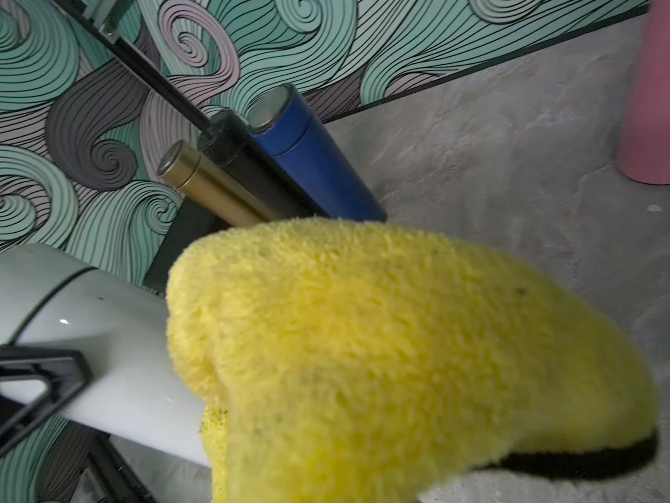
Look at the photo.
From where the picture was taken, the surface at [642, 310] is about 9.8 in away.
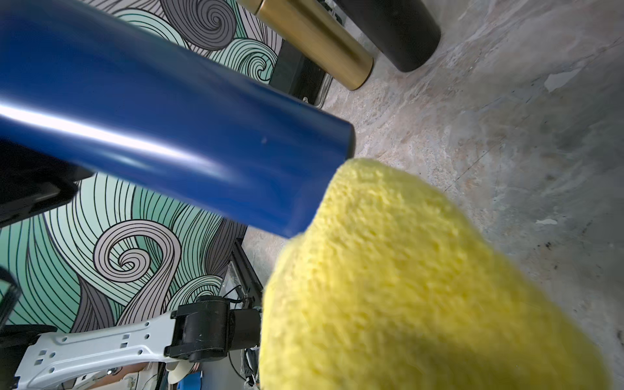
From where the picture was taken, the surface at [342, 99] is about 16.8 in away.
